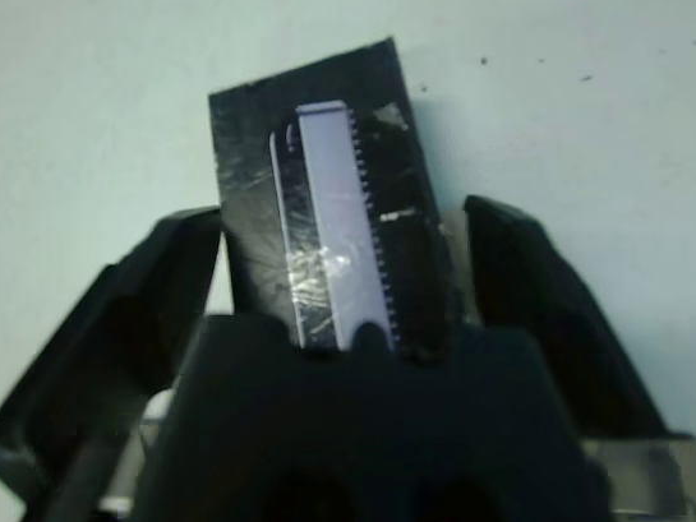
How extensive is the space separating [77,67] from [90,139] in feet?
0.10

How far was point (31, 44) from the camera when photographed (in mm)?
137

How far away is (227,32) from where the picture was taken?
13.1 cm

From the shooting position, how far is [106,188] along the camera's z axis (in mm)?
126

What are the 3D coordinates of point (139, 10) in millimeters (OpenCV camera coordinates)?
(-77, -93, 136)

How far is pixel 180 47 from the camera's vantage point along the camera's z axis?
132 mm

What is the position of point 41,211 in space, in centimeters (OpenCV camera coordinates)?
(-10.5, -1.7, 12.7)

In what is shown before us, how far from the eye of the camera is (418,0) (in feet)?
0.41

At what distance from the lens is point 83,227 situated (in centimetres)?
12.4

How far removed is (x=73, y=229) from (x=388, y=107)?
0.363 feet

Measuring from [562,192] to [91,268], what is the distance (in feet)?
0.49

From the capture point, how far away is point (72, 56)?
0.14 m

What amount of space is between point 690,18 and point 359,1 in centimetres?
11.0

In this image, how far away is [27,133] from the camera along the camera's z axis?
5.18 inches

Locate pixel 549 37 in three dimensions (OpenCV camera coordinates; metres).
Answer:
(0.065, -0.072, 0.120)

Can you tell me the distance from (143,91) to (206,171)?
4.0 centimetres

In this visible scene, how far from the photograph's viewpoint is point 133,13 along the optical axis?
136 millimetres
